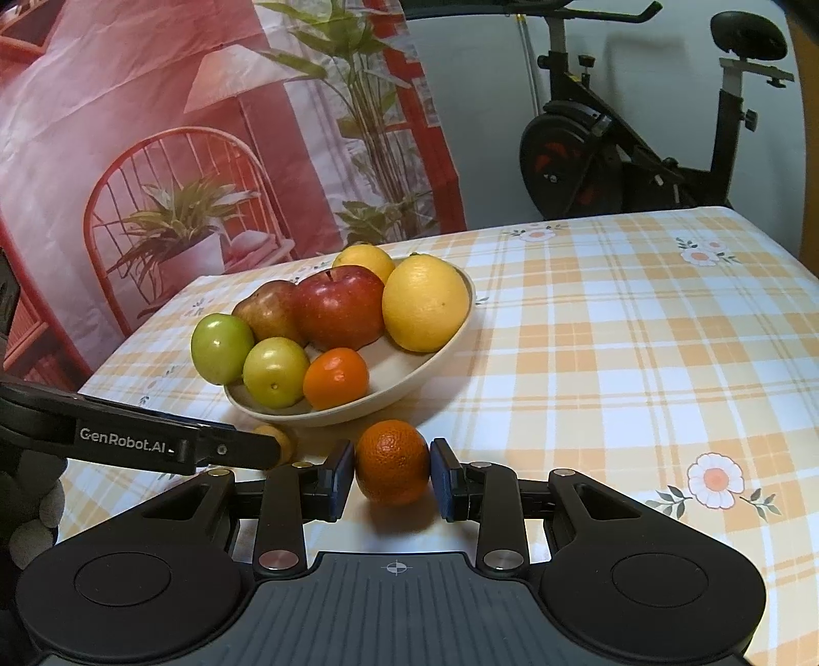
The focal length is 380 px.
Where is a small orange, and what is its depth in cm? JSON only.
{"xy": [337, 378], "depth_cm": 21.9}
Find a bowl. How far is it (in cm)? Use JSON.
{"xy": [390, 366], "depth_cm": 25.7}
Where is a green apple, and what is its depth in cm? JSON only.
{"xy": [223, 340], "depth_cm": 23.8}
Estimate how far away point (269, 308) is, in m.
0.272
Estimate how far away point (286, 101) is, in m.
0.669
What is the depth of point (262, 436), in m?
0.185
